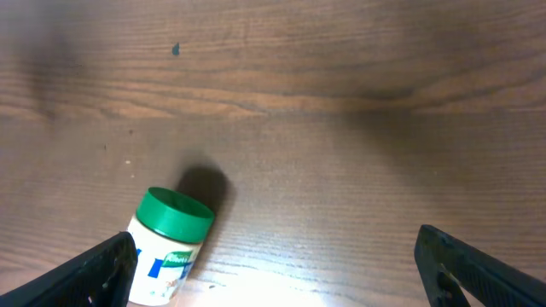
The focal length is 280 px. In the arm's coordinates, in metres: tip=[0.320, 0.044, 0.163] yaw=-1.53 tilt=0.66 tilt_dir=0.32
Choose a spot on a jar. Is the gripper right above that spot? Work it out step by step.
Jar: at (169, 239)
Going straight down, the gripper lands at: (310, 225)
Offset right in the image ≈ -0.110 m
Offset up in the image ≈ -0.010 m
Image right, in the arm's axes = (cos(yaw), sin(yaw)) = (cos(-1.53), sin(-1.53)) = (0.041, -0.999)
Image up, in the arm's axes = (-sin(yaw), cos(yaw)) = (0.999, 0.041)
Move = offset right × image right + offset up × image up = -0.110 × (0.041, -0.999) + (-0.010) × (0.999, 0.041) = (-0.015, 0.109) m
New position = tip + move = (0.320, 0.044) + (-0.015, 0.109) = (0.305, 0.153) m
Distance to move = √((-0.015)² + 0.109²) = 0.110 m
Lined up (within 0.02 m)? 0.110 ≥ 0.02, so no
